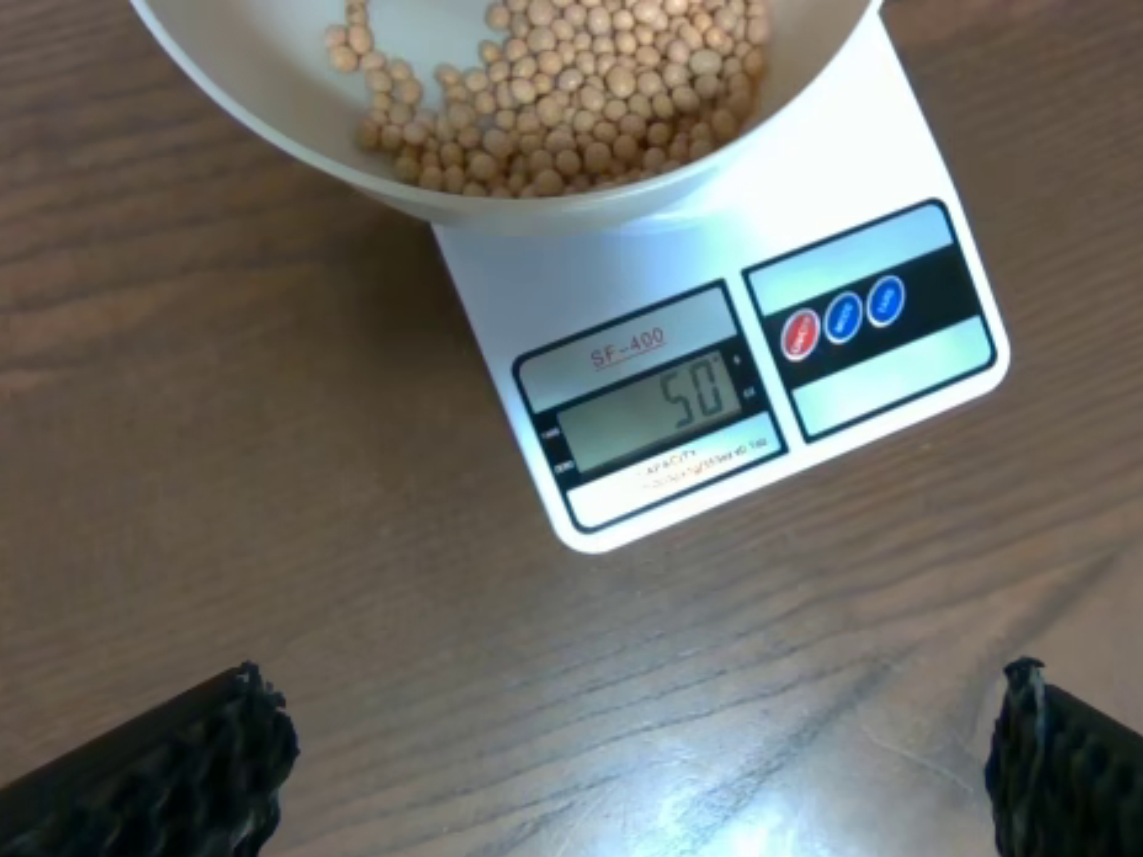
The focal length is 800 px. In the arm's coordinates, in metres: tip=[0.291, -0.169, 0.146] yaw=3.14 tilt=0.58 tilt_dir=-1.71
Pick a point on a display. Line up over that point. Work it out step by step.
Display: at (676, 402)
Spot straight below the gripper: (598, 611)
Error right in the picture ≈ 0.022 m
Error up in the picture ≈ 0.063 m
Picture right, in the arm's axes = (cos(yaw), sin(yaw)) = (cos(3.14), sin(3.14)) = (-1.000, 0.002)
Picture up, in the arm's axes = (-sin(yaw), cos(yaw)) = (-0.002, -1.000)
Move = error right × picture right + error up × picture up = 0.022 × (-1.000, 0.002) + 0.063 × (-0.002, -1.000) = (-0.022, -0.063) m
Target = tip + move = (0.291, -0.169) + (-0.022, -0.063) = (0.269, -0.232) m
Length of the move = √((-0.022)² + (-0.063)²) = 0.067 m
Lined up already (within 0.02 m)? 0.067 ≥ 0.02, so no
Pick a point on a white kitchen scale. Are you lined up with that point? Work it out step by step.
White kitchen scale: at (720, 341)
Spot straight below the gripper: (598, 611)
Error right in the picture ≈ 0.035 m
Error up in the picture ≈ 0.081 m
Picture right, in the arm's axes = (cos(yaw), sin(yaw)) = (cos(3.14), sin(3.14)) = (-1.000, 0.002)
Picture up, in the arm's axes = (-sin(yaw), cos(yaw)) = (-0.002, -1.000)
Move = error right × picture right + error up × picture up = 0.035 × (-1.000, 0.002) + 0.081 × (-0.002, -1.000) = (-0.035, -0.081) m
Target = tip + move = (0.291, -0.169) + (-0.035, -0.081) = (0.256, -0.250) m
Length of the move = √((-0.035)² + (-0.081)²) = 0.088 m
Lined up (within 0.02 m)? 0.088 ≥ 0.02, so no
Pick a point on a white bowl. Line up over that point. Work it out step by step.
White bowl: at (227, 48)
Spot straight below the gripper: (598, 611)
Error right in the picture ≈ -0.086 m
Error up in the picture ≈ 0.130 m
Picture right, in the arm's axes = (cos(yaw), sin(yaw)) = (cos(3.14), sin(3.14)) = (-1.000, 0.002)
Picture up, in the arm's axes = (-sin(yaw), cos(yaw)) = (-0.002, -1.000)
Move = error right × picture right + error up × picture up = -0.086 × (-1.000, 0.002) + 0.130 × (-0.002, -1.000) = (0.086, -0.130) m
Target = tip + move = (0.291, -0.169) + (0.086, -0.130) = (0.377, -0.299) m
Length of the move = √(0.086² + (-0.130)²) = 0.156 m
Lined up already (within 0.02 m)? 0.156 ≥ 0.02, so no
